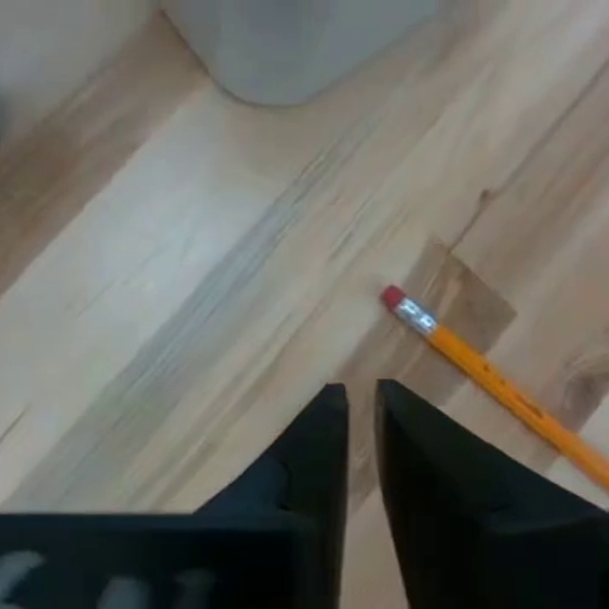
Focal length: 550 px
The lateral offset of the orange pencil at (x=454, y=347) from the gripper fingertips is 39 mm to the right.
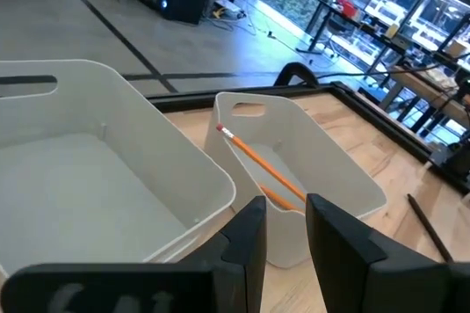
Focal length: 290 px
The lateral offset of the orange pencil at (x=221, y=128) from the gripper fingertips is 50 mm to the left.
